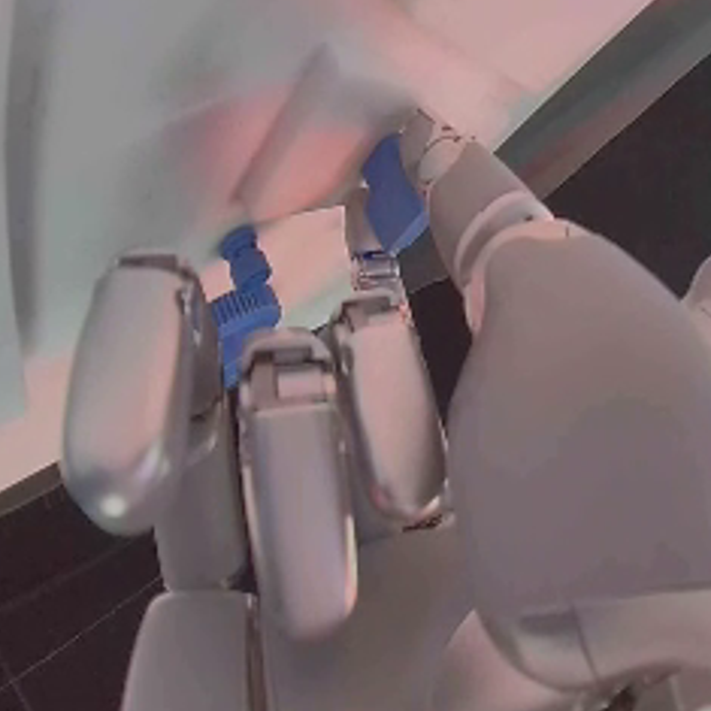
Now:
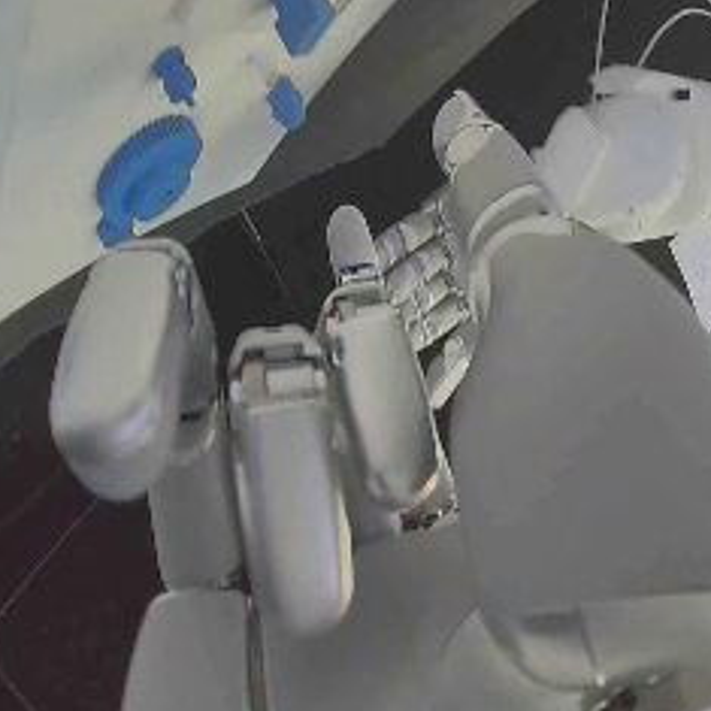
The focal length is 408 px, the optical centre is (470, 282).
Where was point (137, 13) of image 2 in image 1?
[189, 201]
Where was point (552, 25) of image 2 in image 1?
[652, 145]
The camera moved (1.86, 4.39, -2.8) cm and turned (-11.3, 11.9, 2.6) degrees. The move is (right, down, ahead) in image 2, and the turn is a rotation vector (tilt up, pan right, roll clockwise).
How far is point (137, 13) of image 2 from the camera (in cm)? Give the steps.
Same point in image 1: (189, 201)
Lens distortion: too large to triangulate
Depth by eye ≈ 10.2 cm
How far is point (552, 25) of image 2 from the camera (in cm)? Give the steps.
Same point in image 1: (652, 145)
Lens distortion: too large to triangulate
Depth by eye ≈ 68.3 cm
